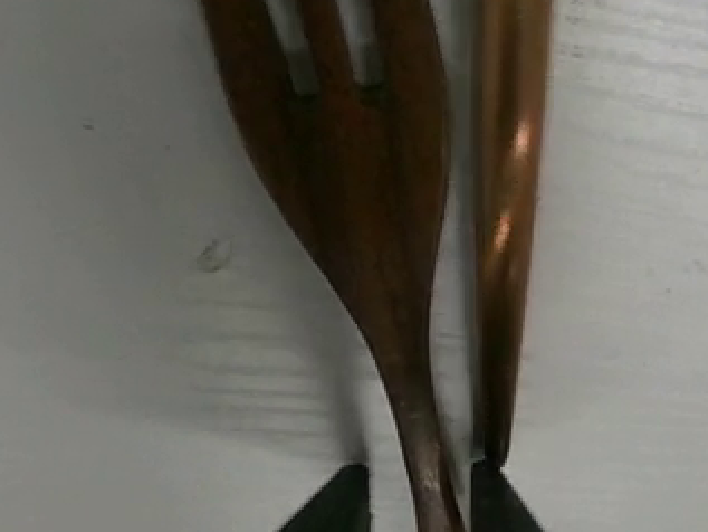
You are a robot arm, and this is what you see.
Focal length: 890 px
Find the distance between the surface at (557,159) and the camera.
A: 4.2 in B: 2.7 in C: 1.7 in
Answer: A: 4.2 in
Tell me the distance from the viewpoint to the copper rod-like utensil at (512,92).
A: 3.8 in B: 6.8 in
Answer: A: 3.8 in
If I'm looking through this camera, how far away is the copper fork at (336,92)?
A: 8.7 in B: 3.8 in C: 5.7 in D: 2.5 in
Answer: B: 3.8 in
Could you check if the surface at (224,240) is closer to the camera than 6.4 in?
A: No B: Yes
Answer: B: Yes
I want to know how far the surface at (651,184) is from the camera.
A: 4.3 in B: 2.7 in
Answer: A: 4.3 in
Less than 7 in between the lens and the surface at (421,282)?
A: No B: Yes
Answer: B: Yes
